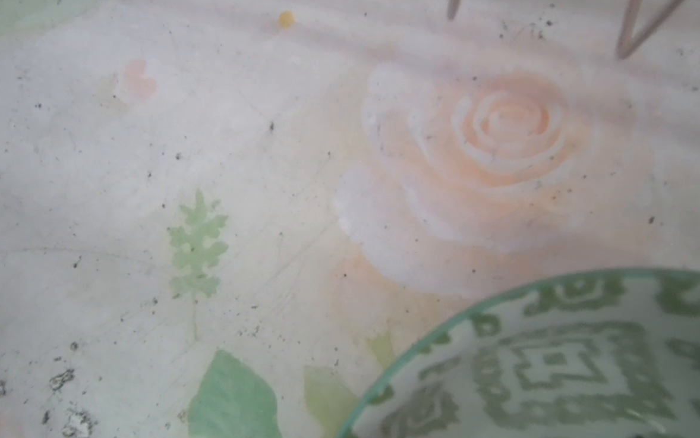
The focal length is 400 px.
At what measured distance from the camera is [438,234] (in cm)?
13.0

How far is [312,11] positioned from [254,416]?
134mm

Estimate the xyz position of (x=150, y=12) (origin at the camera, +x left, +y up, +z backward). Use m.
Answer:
(0.077, 0.072, -0.163)

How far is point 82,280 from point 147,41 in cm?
8.7

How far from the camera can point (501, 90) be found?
0.141 metres

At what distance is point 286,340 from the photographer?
4.92 inches

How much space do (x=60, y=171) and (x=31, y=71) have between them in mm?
43

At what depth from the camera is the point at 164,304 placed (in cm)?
13.2

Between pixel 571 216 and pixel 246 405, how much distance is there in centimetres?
11.6

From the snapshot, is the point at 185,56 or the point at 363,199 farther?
the point at 185,56

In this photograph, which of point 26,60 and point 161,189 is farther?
point 26,60

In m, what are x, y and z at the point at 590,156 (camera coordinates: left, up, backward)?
(-0.075, 0.017, -0.132)

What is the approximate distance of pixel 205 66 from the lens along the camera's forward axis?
0.507ft

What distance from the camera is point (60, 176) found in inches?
5.85

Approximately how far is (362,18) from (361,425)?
0.429 ft

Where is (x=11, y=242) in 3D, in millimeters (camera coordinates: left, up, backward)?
(125, -8, -144)

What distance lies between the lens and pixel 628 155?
0.131 meters

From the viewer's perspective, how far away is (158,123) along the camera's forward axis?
5.91 inches

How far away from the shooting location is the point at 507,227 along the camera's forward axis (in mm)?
128

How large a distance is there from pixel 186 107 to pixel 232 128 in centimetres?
2.0
